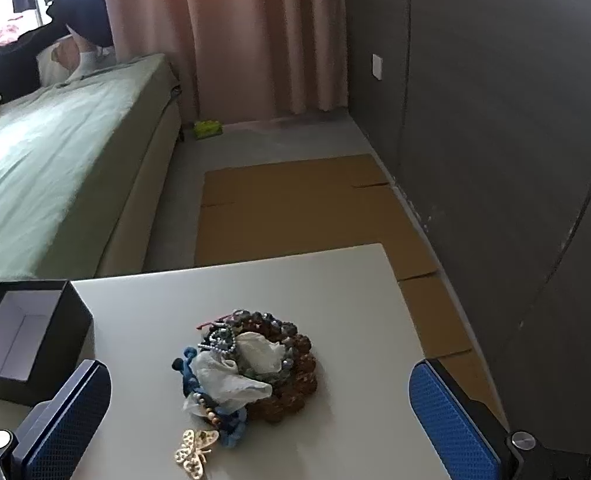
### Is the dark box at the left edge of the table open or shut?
The dark box is open.

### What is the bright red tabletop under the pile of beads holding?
The tabletop is white; it holds beaded jewelry.

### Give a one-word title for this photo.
Bedroom

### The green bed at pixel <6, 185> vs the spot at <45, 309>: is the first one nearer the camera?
No

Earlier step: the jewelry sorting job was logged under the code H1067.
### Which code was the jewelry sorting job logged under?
H1067

